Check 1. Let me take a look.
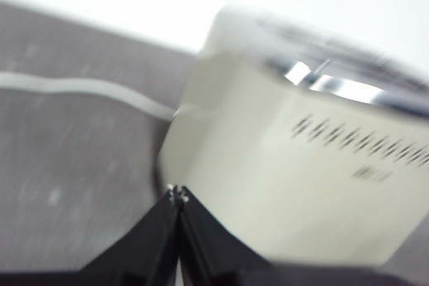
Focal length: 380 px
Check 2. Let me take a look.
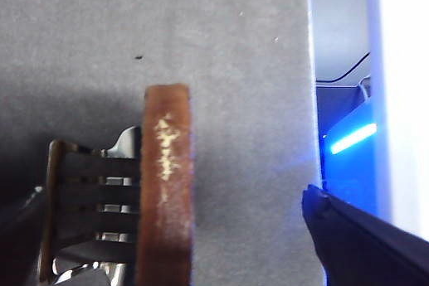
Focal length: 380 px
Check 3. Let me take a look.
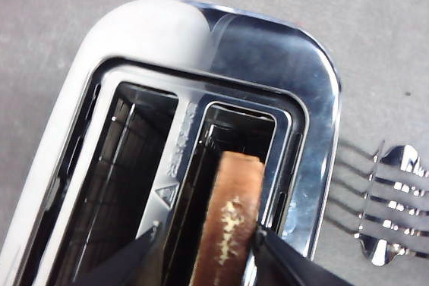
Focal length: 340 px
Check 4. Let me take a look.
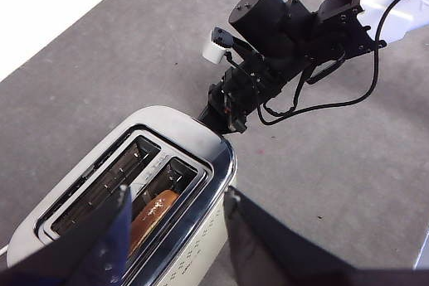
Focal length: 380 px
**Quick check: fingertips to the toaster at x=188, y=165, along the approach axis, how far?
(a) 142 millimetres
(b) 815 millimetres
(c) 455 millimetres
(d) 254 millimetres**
d

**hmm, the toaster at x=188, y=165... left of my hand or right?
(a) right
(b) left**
a

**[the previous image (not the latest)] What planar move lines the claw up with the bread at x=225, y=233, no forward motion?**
6 millimetres to the right, then 6 millimetres up.

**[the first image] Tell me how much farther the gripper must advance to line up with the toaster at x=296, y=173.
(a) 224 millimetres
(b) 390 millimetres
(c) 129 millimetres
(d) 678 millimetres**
c

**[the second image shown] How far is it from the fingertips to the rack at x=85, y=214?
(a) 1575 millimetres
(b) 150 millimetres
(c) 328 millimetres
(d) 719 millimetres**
b

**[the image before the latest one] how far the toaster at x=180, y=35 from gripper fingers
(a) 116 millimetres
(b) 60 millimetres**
a

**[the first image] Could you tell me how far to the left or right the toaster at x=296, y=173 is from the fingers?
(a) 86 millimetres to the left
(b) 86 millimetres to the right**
b

